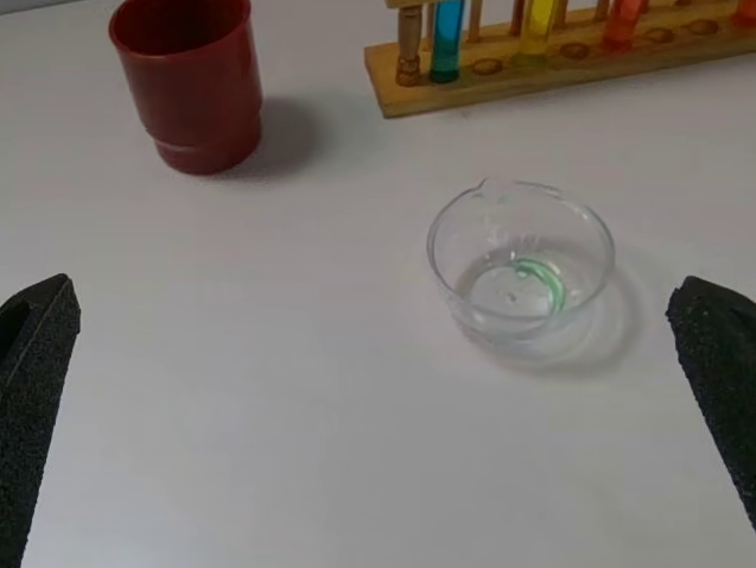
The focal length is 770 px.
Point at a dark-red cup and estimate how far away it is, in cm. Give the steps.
Location: (179, 27)
Endpoints: (134, 98), (254, 53)
Span in the image = sqrt((254 - 134)**2 + (98 - 53)**2) = 128 px
Real span ~ 7.3 cm
Depth = focal length * real span / span in the image = 770 * 7.3 / 128 = 43.9 cm
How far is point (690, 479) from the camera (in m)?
0.34
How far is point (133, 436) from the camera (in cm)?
37.7
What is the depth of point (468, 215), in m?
0.40
